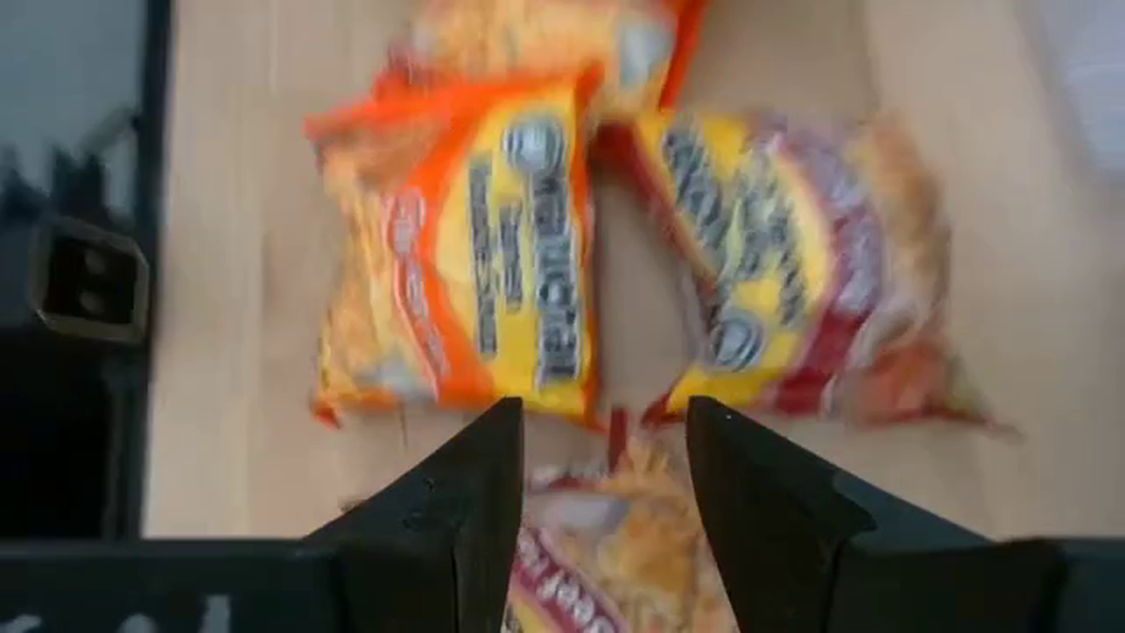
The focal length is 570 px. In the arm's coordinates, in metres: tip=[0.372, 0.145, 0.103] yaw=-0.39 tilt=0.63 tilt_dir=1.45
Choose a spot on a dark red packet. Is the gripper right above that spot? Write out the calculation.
Dark red packet: pixel (800, 264)
Spot straight below the gripper: (634, 430)
Error right in the image ~ 0.050 m
Error up in the image ~ 0.047 m
Image right, in the arm's axes = (cos(yaw), sin(yaw)) = (cos(-0.39), sin(-0.39)) = (0.925, -0.380)
Image up, in the arm's axes = (-sin(yaw), cos(yaw)) = (0.380, 0.925)
Move = error right * image right + error up * image up = 0.050 * (0.925, -0.380) + 0.047 * (0.380, 0.925) = (0.064, 0.024) m
Target = tip + move = (0.372, 0.145) + (0.064, 0.024) = (0.436, 0.169) m
Distance to move = sqrt(0.064**2 + 0.024**2) = 0.068 m
Lined up (within 0.02 m)? 0.068 >= 0.02, so no
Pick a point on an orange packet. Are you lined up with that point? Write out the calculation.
Orange packet: pixel (468, 247)
Spot straight below the gripper: (634, 430)
Error right in the image ~ -0.053 m
Error up in the image ~ 0.060 m
Image right, in the arm's axes = (cos(yaw), sin(yaw)) = (cos(-0.39), sin(-0.39)) = (0.925, -0.380)
Image up, in the arm's axes = (-sin(yaw), cos(yaw)) = (0.380, 0.925)
Move = error right * image right + error up * image up = -0.053 * (0.925, -0.380) + 0.060 * (0.380, 0.925) = (-0.026, 0.076) m
Target = tip + move = (0.372, 0.145) + (-0.026, 0.076) = (0.346, 0.221) m
Distance to move = sqrt((-0.026)**2 + 0.076**2) = 0.080 m
Lined up (within 0.02 m)? 0.080 >= 0.02, so no
